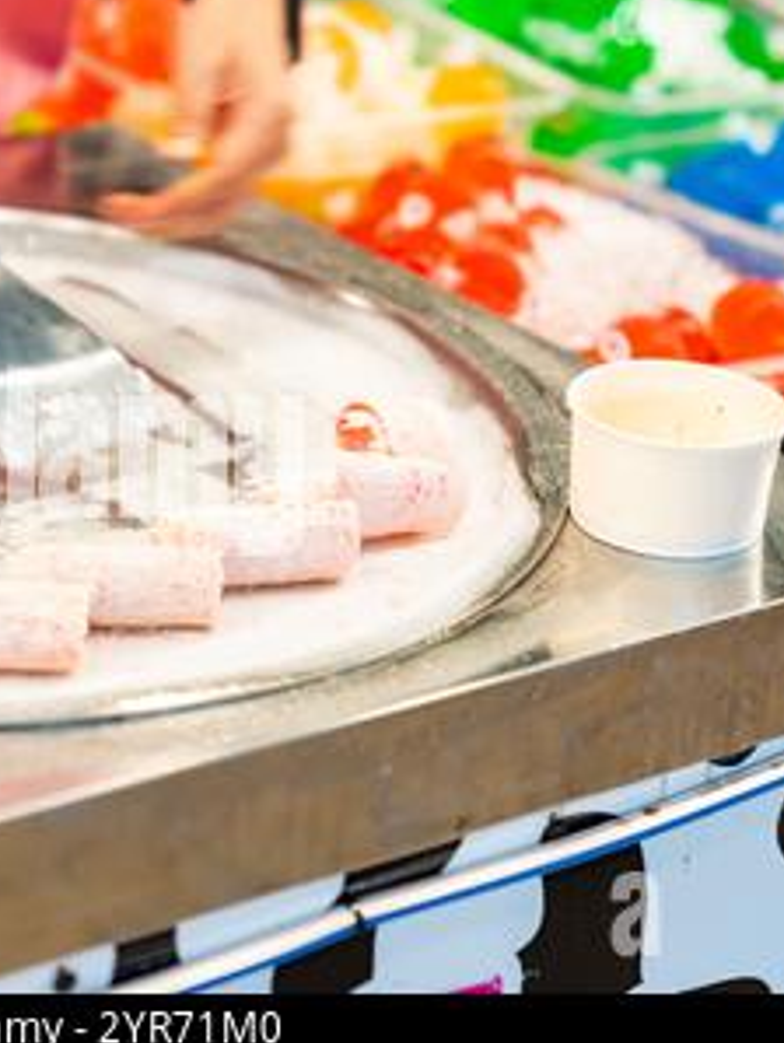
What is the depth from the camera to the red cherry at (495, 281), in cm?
205.3
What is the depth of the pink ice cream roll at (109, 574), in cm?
128.2
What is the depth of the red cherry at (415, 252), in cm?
209.9
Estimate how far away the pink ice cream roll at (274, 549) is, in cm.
133.2
